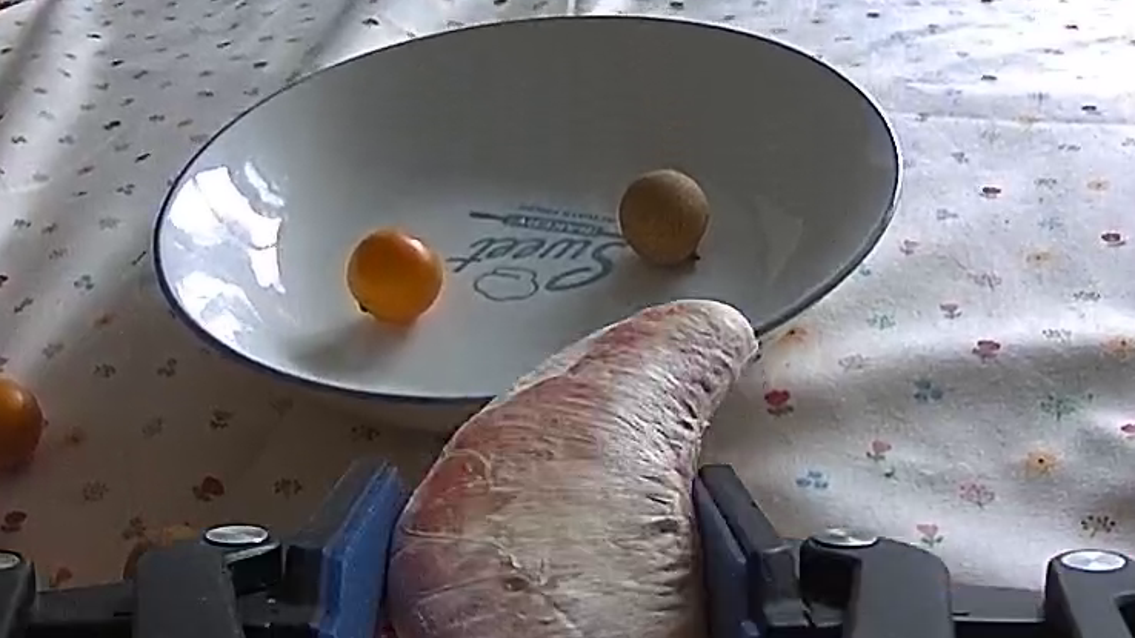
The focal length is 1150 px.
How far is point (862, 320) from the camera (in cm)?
30.4
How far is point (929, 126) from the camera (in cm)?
39.6
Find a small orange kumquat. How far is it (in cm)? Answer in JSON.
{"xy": [394, 274], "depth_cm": 31.2}
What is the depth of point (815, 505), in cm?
24.8
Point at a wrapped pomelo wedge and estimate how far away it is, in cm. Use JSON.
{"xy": [569, 520], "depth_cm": 12.0}
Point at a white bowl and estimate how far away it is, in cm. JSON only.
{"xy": [823, 120], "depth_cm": 33.8}
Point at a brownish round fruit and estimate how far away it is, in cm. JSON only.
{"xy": [662, 215], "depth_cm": 31.9}
